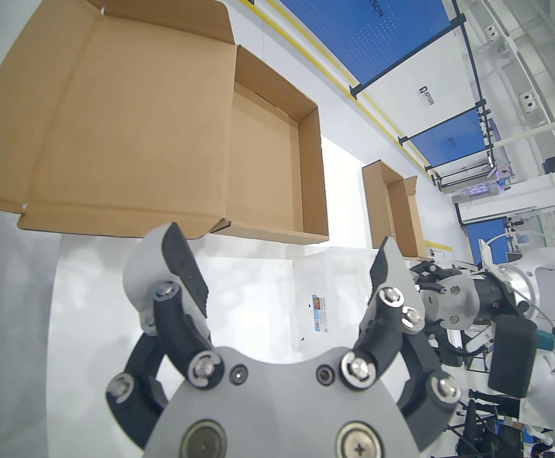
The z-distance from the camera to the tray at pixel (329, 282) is 34cm.
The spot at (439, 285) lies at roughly 24cm from the camera.
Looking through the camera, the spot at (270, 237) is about 36cm away.
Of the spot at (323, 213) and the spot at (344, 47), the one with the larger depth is the spot at (344, 47).
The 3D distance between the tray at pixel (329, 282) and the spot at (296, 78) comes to 199cm.
